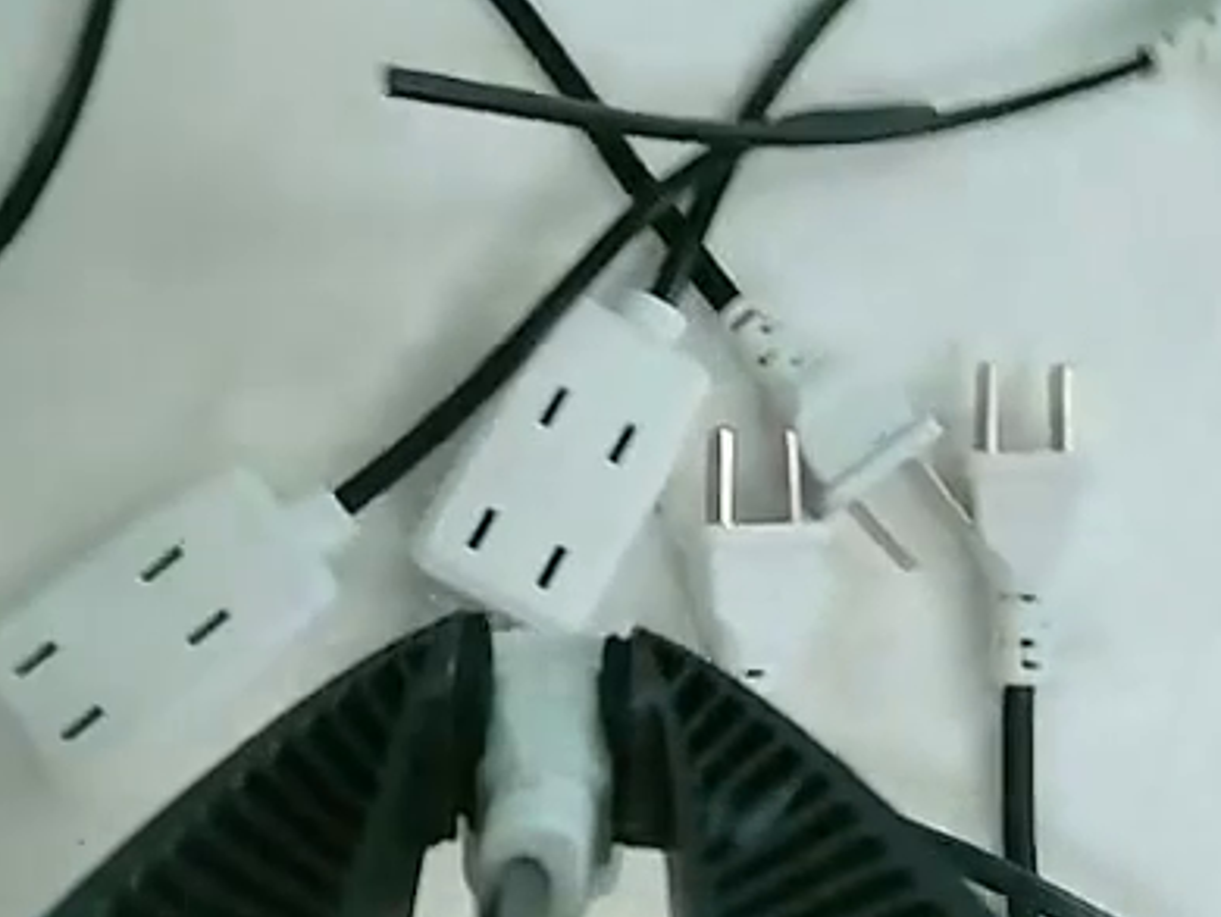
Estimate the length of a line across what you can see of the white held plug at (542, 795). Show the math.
Physical size: about 1.2 cm
Edges: (476, 790), (610, 801)
Size in pixels = sqrt((610 - 476)^2 + (801 - 790)^2) = 134 px
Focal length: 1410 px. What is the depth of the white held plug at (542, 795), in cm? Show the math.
Distance = focal length * physical size / size in pixels = 1410 * 1.2 / 134 = 12.6 cm
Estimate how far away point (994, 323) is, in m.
0.243
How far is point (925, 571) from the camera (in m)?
0.234
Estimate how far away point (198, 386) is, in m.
0.229
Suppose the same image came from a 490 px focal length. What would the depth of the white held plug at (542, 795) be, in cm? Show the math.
Distance = focal length * physical size / size in pixels = 490 * 1.2 / 134 = 4.4 cm
